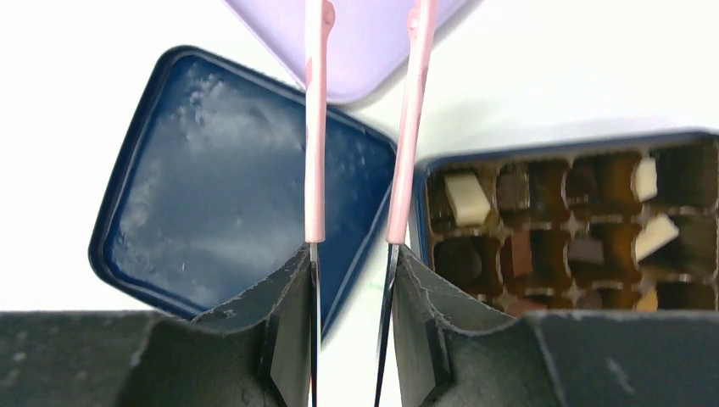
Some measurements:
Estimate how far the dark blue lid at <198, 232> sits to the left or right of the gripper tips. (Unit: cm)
11.8 centimetres to the left.
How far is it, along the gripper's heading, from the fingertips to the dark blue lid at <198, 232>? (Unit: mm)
~75 millimetres.
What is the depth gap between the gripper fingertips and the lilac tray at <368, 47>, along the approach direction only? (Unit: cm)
~16.4 centimetres.
